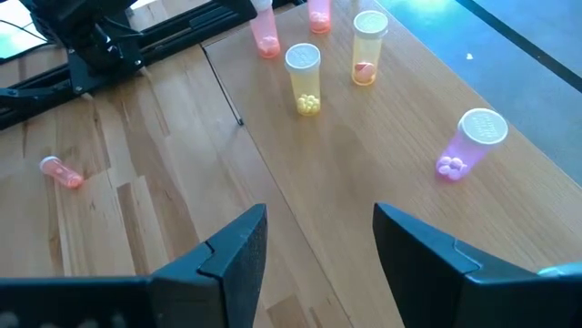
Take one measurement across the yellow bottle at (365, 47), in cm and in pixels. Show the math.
Actual size: about 2.2 cm
Edges: (353, 47), (380, 48)
Apparent size = sqrt((380 - 353)^2 + (48 - 47)^2) = 27 px
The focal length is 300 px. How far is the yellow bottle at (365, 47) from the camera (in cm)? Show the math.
Distance = focal length * actual size / apparent size = 300 * 2.2 / 27 = 24.4 cm
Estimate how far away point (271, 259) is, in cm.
36.3
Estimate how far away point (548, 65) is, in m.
1.44
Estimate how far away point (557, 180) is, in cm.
22.0
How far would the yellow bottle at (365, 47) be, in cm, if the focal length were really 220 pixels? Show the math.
Distance = focal length * actual size / apparent size = 220 * 2.2 / 27 = 17.9 cm
